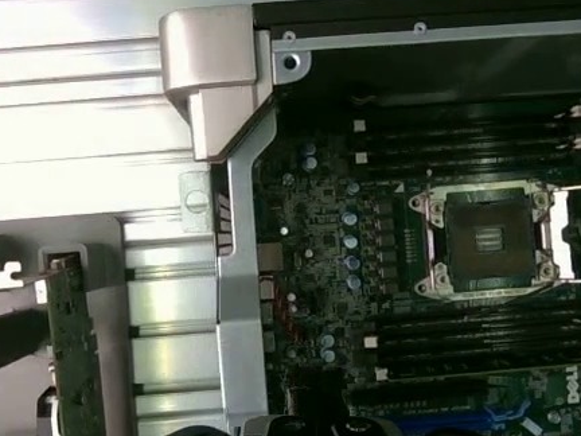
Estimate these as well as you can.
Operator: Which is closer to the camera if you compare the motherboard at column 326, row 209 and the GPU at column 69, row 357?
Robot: the GPU
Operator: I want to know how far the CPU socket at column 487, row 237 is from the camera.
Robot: 348 mm
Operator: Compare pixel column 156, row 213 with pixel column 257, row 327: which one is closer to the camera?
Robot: pixel column 257, row 327
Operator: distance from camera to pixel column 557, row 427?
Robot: 349 mm
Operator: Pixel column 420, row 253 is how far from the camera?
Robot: 347 mm
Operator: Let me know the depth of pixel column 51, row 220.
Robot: 359 mm
